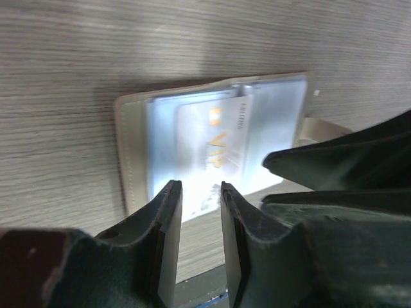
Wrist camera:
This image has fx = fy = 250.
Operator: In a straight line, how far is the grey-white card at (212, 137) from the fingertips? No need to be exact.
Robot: Roughly 3 cm.
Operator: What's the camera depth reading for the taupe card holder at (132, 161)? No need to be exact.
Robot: Roughly 14 cm.
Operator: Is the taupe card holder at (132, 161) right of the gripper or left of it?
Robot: Left.
